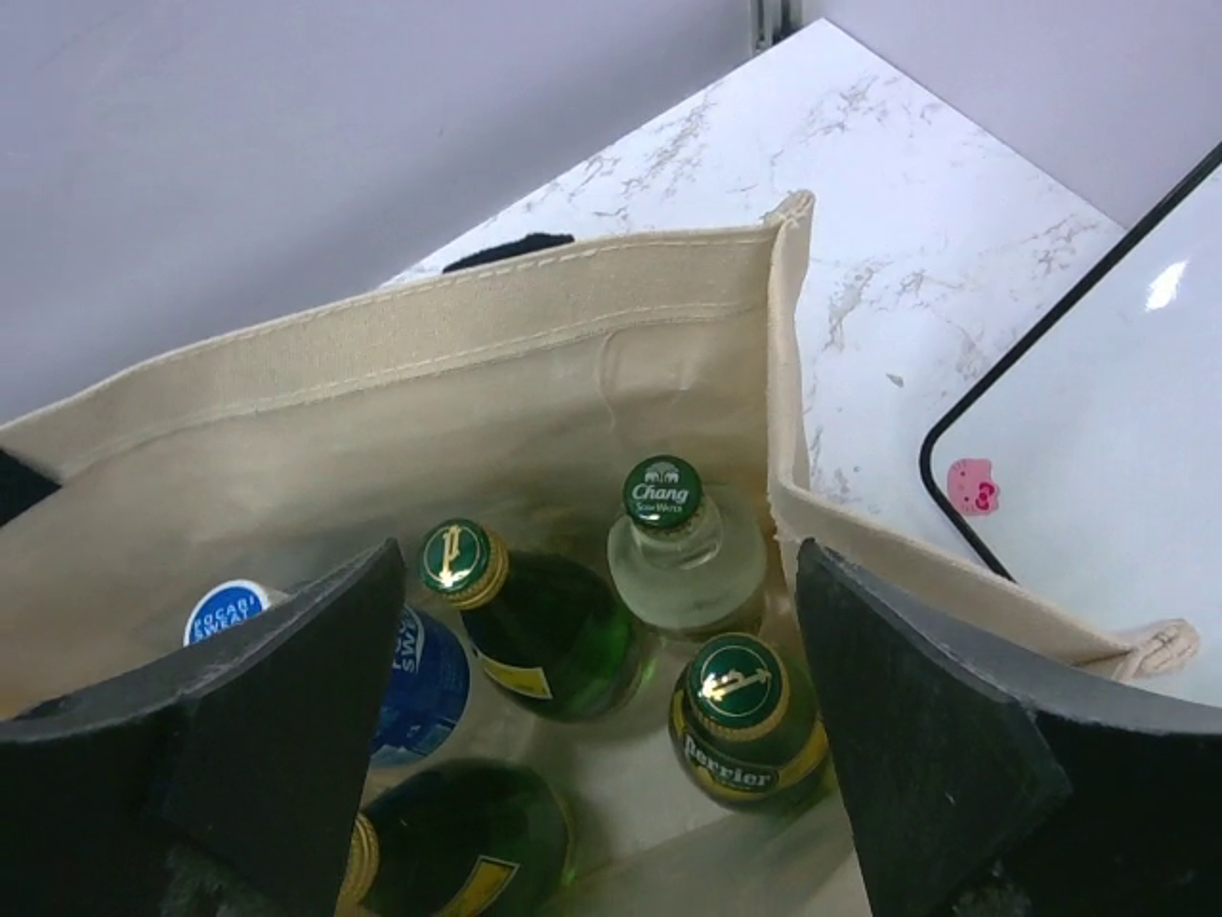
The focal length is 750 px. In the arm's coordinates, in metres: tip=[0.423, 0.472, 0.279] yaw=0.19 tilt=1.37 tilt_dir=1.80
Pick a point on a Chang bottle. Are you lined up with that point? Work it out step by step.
Chang bottle: at (684, 545)
Spot straight below the gripper: (676, 703)
Error right in the image ≈ 0.010 m
Error up in the image ≈ 0.046 m
Image right, in the arm's axes = (cos(yaw), sin(yaw)) = (cos(0.19), sin(0.19)) = (0.982, 0.189)
Image up, in the arm's axes = (-sin(yaw), cos(yaw)) = (-0.189, 0.982)
Move = error right · image right + error up · image up = 0.010 · (0.982, 0.189) + 0.046 · (-0.189, 0.982) = (0.001, 0.047) m
Goal = tip + move = (0.423, 0.472) + (0.001, 0.047) = (0.424, 0.519) m
Length of the move = √(0.001² + 0.047²) = 0.047 m
Lined up (within 0.02 m)? 0.047 ≥ 0.02, so no
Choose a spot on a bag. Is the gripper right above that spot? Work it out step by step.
Bag: at (493, 392)
Spot straight below the gripper: (676, 703)
Error right in the image ≈ -0.037 m
Error up in the image ≈ 0.068 m
Image right, in the arm's axes = (cos(yaw), sin(yaw)) = (cos(0.19), sin(0.19)) = (0.982, 0.189)
Image up, in the arm's axes = (-sin(yaw), cos(yaw)) = (-0.189, 0.982)
Move = error right · image right + error up · image up = -0.037 · (0.982, 0.189) + 0.068 · (-0.189, 0.982) = (-0.049, 0.060) m
Goal = tip + move = (0.423, 0.472) + (-0.049, 0.060) = (0.374, 0.532) m
Length of the move = √((-0.049)² + 0.060²) = 0.077 m
Lined up (within 0.02 m)? 0.077 ≥ 0.02, so no
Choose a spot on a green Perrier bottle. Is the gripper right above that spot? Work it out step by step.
Green Perrier bottle: at (548, 629)
Spot straight below the gripper: (676, 703)
Error right in the image ≈ -0.046 m
Error up in the image ≈ 0.027 m
Image right, in the arm's axes = (cos(yaw), sin(yaw)) = (cos(0.19), sin(0.19)) = (0.982, 0.189)
Image up, in the arm's axes = (-sin(yaw), cos(yaw)) = (-0.189, 0.982)
Move = error right · image right + error up · image up = -0.046 · (0.982, 0.189) + 0.027 · (-0.189, 0.982) = (-0.050, 0.018) m
Goal = tip + move = (0.423, 0.472) + (-0.050, 0.018) = (0.373, 0.490) m
Length of the move = √((-0.050)² + 0.018²) = 0.053 m
Lined up (within 0.02 m)? 0.053 ≥ 0.02, so no
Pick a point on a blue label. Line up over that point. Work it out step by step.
Blue label: at (430, 673)
Spot straight below the gripper: (676, 703)
Error right in the image ≈ -0.088 m
Error up in the image ≈ 0.010 m
Image right, in the arm's axes = (cos(yaw), sin(yaw)) = (cos(0.19), sin(0.19)) = (0.982, 0.189)
Image up, in the arm's axes = (-sin(yaw), cos(yaw)) = (-0.189, 0.982)
Move = error right · image right + error up · image up = -0.088 · (0.982, 0.189) + 0.010 · (-0.189, 0.982) = (-0.088, -0.007) m
Goal = tip + move = (0.423, 0.472) + (-0.088, -0.007) = (0.335, 0.465) m
Length of the move = √((-0.088)² + (-0.007)²) = 0.088 m
Lined up before moving (within 0.02 m)? 0.088 ≥ 0.02, so no
